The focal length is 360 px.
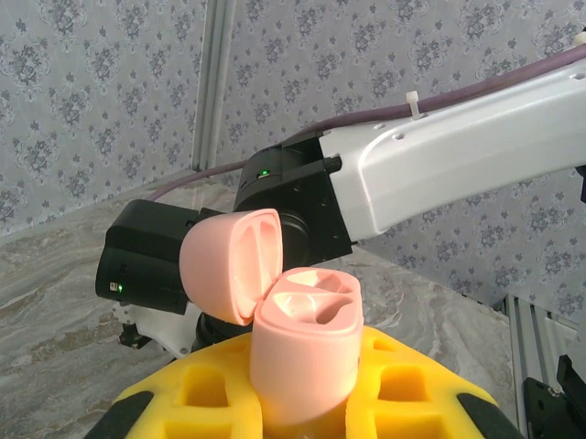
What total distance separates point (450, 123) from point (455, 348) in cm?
46.4

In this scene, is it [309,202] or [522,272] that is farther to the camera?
[522,272]

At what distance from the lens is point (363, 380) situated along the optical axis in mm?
63

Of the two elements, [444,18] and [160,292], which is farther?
[444,18]

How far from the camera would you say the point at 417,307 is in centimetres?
58.9

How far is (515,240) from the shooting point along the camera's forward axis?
634mm

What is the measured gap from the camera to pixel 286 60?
70.7cm

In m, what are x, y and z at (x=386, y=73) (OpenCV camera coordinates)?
(0.168, -0.257, 0.629)

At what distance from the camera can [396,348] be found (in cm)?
7.2

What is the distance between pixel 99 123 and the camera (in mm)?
594

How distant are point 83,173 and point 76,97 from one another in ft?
0.42

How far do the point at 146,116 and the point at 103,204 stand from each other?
186mm

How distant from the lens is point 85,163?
1.966 feet

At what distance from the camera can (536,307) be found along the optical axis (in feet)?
2.16

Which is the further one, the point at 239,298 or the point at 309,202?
the point at 309,202

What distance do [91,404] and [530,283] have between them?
2.310ft

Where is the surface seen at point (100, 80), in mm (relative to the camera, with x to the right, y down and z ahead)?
(-304, -221, 566)

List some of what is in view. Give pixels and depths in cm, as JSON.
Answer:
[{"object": "pink charging case", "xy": [307, 352], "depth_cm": 5.6}]
